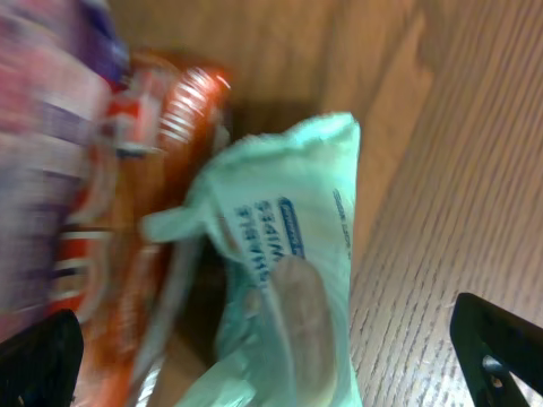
Operator: What depth would a depth sensor at the camera report for the point at (217, 182)?
Robot: About 10.4 centimetres.
Operator: hey which is further back, the point at (414, 343) or the point at (164, 93)
Robot: The point at (414, 343).
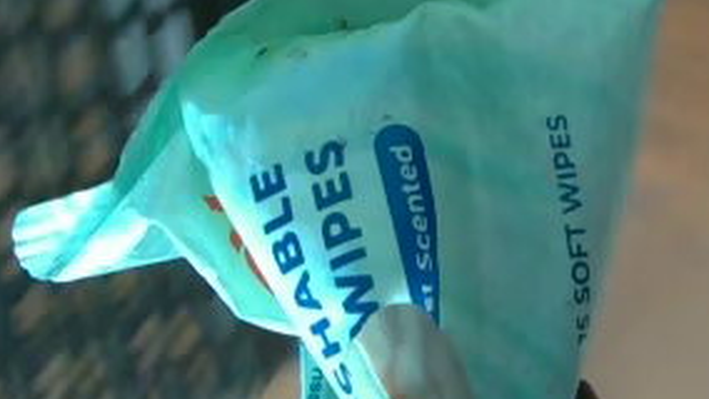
Operator: What depth would a depth sensor at the camera report for the point at (537, 285)?
Robot: About 7.8 centimetres.
